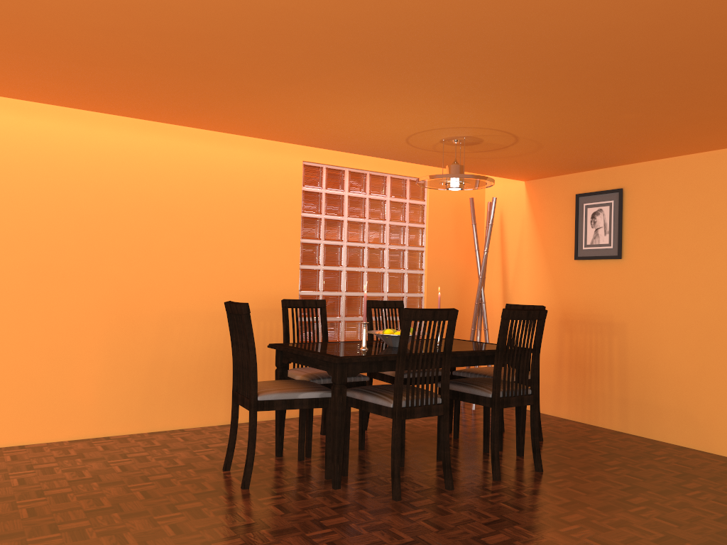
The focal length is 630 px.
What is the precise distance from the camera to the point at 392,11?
189cm

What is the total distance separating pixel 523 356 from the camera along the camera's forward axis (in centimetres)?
335

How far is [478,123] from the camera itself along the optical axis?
3133 mm

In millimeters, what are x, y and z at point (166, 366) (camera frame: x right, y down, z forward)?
(-1165, 556, 3723)

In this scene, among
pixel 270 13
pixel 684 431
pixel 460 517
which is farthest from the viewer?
pixel 684 431

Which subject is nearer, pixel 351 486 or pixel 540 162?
pixel 351 486

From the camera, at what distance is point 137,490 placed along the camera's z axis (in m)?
2.65

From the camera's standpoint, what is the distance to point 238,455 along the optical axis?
3.24 meters

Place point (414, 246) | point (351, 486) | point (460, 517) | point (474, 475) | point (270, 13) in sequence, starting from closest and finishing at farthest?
point (270, 13)
point (460, 517)
point (351, 486)
point (474, 475)
point (414, 246)

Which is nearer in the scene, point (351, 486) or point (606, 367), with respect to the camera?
point (351, 486)

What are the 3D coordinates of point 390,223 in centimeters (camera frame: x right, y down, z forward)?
(20, -36, 463)

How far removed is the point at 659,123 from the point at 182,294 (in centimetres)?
276

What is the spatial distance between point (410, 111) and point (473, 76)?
0.55m

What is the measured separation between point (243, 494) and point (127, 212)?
5.93 feet

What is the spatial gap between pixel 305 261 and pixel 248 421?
1109 mm

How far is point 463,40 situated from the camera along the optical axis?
2.09 meters

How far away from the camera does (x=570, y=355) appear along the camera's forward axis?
4.37 meters

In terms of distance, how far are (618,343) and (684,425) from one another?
0.62m

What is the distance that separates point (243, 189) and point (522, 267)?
7.11 feet

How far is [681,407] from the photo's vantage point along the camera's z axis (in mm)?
3694

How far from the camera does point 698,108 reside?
279 cm

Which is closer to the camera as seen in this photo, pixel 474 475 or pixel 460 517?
pixel 460 517

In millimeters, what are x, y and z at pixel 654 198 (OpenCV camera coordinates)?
(1798, -458, 3885)
